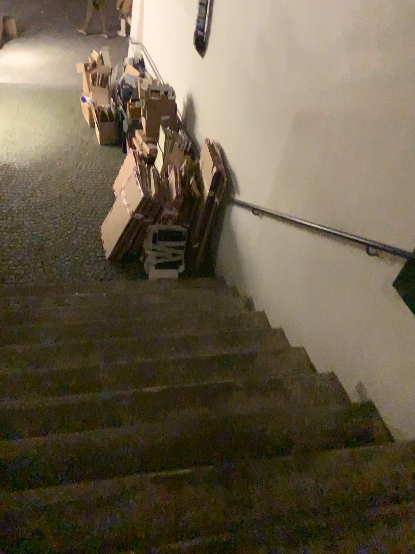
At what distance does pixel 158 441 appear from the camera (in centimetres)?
212

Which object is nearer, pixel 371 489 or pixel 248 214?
pixel 371 489

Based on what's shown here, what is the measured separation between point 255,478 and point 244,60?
10.3 feet

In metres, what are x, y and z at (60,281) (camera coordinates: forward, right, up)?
(4.42, -1.41, -0.10)

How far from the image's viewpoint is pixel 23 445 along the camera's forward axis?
6.50ft

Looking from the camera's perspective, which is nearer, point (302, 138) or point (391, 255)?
point (391, 255)

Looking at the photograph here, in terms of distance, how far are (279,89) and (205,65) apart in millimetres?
1790

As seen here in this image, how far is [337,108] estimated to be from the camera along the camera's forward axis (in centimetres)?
256

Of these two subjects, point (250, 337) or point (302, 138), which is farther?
point (250, 337)

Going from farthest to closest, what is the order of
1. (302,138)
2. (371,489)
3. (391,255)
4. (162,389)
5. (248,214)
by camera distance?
(248,214) → (302,138) → (162,389) → (391,255) → (371,489)

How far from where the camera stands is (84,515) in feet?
5.45

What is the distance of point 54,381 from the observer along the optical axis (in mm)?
2643

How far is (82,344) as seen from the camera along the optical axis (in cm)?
313

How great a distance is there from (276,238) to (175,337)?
1.05 m

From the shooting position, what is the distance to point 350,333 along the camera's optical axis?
255 cm

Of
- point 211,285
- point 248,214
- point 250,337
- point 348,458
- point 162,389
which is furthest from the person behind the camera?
point 211,285

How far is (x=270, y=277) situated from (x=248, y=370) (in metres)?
0.90

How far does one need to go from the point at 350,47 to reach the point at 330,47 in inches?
7.9

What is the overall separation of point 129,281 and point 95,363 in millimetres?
1787

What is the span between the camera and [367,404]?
239 cm

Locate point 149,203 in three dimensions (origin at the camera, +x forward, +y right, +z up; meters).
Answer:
(4.69, -0.59, 0.69)

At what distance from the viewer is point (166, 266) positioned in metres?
4.70

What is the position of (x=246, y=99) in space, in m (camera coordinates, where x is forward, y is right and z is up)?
(3.75, 0.32, 1.40)
